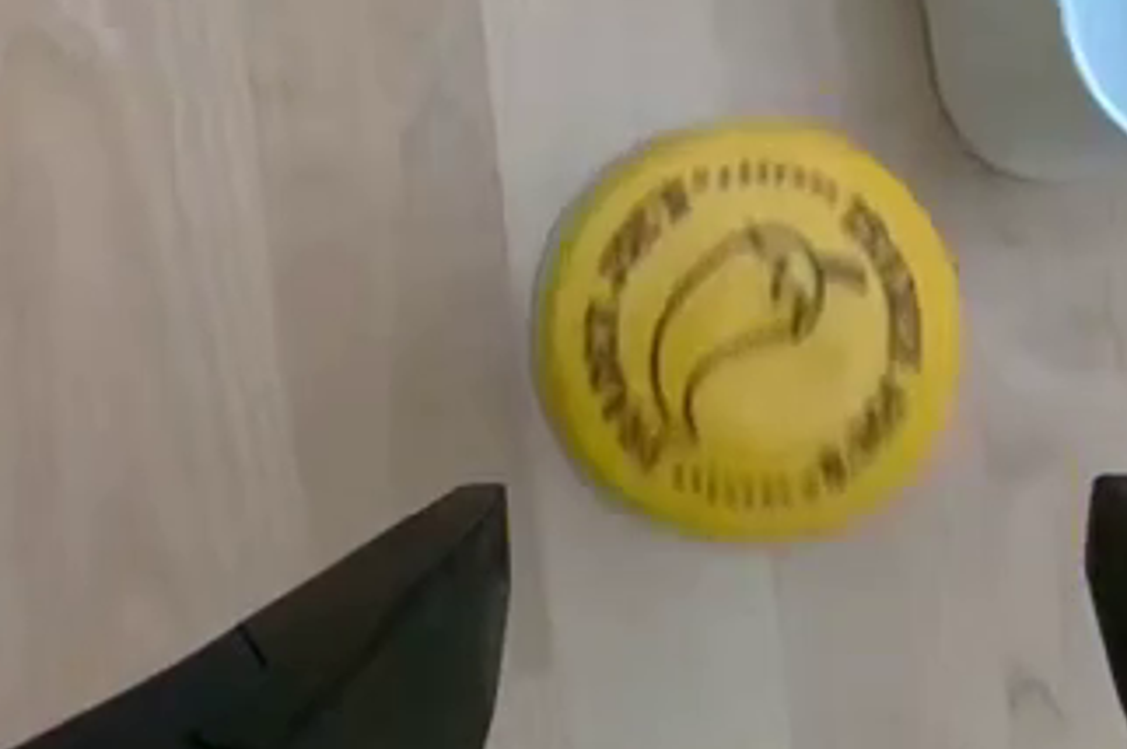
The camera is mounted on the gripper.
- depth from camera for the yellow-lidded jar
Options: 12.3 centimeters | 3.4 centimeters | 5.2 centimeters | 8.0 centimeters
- 12.3 centimeters
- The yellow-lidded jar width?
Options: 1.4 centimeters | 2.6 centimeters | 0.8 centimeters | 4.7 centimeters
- 4.7 centimeters
